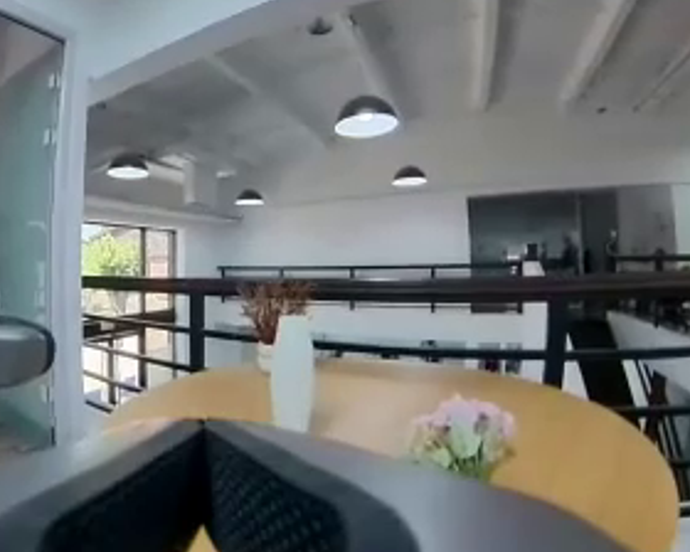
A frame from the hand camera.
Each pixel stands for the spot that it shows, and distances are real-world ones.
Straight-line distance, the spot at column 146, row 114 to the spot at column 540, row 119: 5.71 metres.
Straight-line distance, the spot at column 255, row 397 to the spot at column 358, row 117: 2.30 metres.
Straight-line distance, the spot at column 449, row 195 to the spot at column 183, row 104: 4.19 metres.
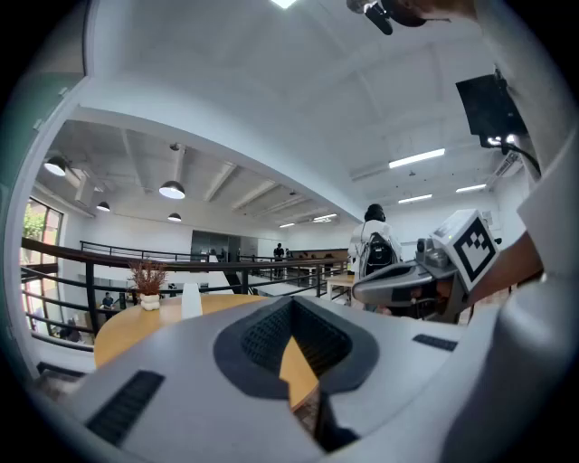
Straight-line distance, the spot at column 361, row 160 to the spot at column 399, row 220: 3.41 metres.
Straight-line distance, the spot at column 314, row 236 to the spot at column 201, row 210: 5.04 metres.
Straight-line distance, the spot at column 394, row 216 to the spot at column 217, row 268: 6.27 metres.
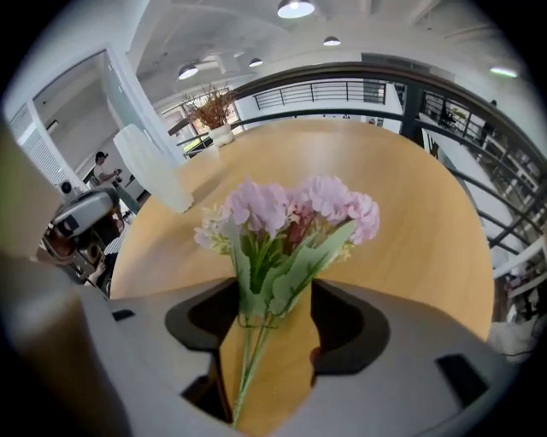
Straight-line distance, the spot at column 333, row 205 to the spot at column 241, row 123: 0.97 metres.
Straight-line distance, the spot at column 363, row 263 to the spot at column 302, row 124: 0.50 metres.
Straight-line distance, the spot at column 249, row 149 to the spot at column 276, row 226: 0.35 metres.
